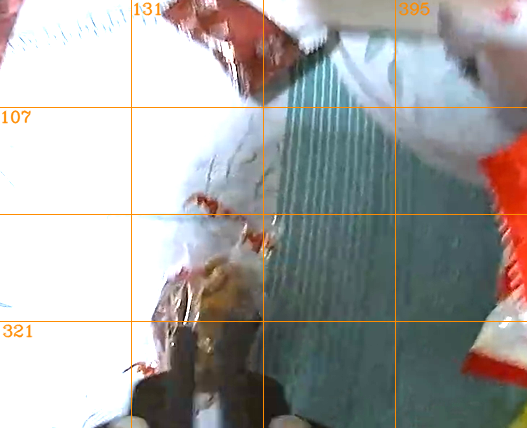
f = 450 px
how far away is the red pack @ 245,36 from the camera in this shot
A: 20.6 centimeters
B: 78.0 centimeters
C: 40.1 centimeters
A: 20.6 centimeters
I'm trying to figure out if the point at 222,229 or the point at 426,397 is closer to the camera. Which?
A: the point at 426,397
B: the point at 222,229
A: the point at 426,397
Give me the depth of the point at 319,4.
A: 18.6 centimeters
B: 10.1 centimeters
A: 18.6 centimeters
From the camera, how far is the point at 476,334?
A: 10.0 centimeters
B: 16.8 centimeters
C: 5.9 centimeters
B: 16.8 centimeters
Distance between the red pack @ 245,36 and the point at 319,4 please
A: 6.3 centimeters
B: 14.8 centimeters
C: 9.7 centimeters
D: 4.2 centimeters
D: 4.2 centimeters
